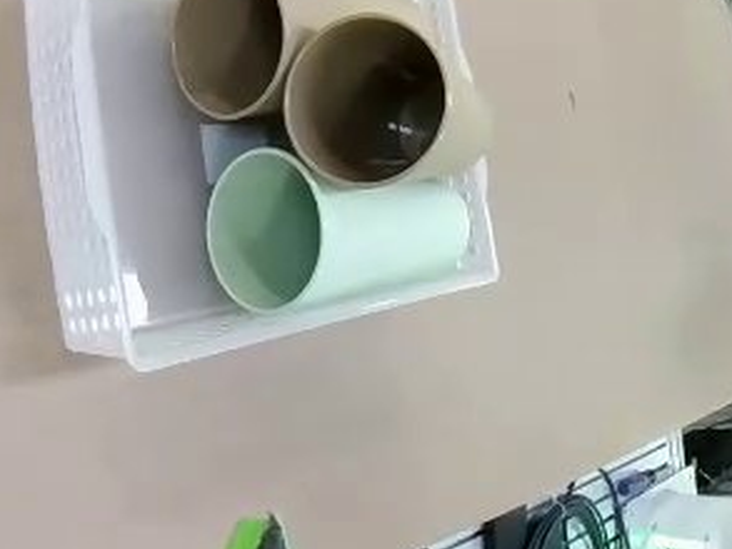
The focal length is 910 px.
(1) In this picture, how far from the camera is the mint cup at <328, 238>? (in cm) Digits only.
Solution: 44.8
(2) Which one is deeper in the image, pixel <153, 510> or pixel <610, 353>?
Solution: pixel <610, 353>
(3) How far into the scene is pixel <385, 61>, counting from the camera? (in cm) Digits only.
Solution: 46.1
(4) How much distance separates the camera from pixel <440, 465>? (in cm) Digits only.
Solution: 63.9
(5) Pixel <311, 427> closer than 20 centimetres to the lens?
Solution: no
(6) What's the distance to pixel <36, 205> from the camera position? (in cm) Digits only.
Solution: 43.3
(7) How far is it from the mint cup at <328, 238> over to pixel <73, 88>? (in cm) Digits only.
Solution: 14.4
